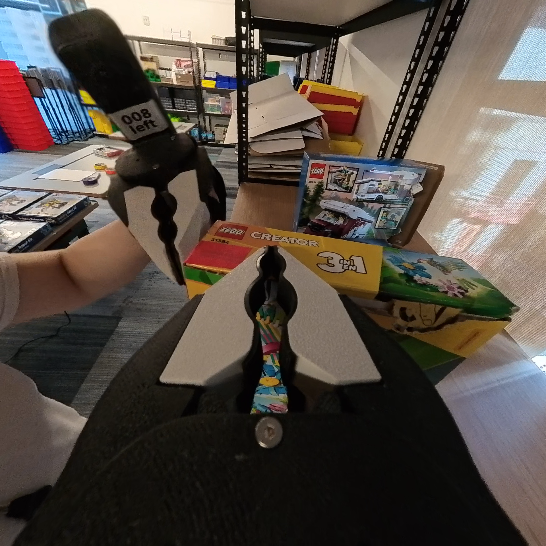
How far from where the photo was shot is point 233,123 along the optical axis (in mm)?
1103

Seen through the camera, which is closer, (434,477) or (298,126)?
(434,477)

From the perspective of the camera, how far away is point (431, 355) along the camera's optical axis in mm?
152

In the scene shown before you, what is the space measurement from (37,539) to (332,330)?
0.257 ft

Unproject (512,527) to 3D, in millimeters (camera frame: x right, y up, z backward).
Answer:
(43, -46, -41)

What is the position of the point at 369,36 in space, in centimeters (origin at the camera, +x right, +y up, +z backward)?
(51.2, 125.8, -121.7)

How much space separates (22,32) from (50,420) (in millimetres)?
7904

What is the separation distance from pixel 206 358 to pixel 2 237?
5.908 feet

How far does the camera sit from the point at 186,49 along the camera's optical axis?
4.874 metres

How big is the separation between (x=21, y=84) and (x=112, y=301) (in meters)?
5.316

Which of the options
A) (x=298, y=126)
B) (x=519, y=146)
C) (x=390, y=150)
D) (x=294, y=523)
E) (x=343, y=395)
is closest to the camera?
(x=294, y=523)

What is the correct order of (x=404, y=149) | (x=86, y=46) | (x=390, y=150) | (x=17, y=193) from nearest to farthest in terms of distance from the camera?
(x=86, y=46), (x=404, y=149), (x=390, y=150), (x=17, y=193)

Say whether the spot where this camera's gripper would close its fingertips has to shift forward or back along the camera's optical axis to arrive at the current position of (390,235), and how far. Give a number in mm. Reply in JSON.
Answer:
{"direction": "forward", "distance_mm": 436}

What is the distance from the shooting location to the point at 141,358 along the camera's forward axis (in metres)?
0.071

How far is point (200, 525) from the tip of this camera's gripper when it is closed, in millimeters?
128

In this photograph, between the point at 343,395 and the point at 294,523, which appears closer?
the point at 294,523

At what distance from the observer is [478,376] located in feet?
1.265

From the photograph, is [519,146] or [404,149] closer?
[519,146]

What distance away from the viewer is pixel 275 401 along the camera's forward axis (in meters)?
0.228

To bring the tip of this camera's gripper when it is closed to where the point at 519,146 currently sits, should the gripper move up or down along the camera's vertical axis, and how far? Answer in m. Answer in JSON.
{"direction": "up", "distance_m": 0.244}

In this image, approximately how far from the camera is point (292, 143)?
934mm

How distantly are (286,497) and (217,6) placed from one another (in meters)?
7.013

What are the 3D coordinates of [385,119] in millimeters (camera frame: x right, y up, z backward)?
(493, 672, -1006)

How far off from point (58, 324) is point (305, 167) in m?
2.135

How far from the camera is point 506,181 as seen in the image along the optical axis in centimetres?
48.9

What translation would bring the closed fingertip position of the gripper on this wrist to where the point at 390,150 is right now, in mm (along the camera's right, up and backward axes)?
(477, 484, -778)

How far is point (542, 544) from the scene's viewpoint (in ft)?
0.802
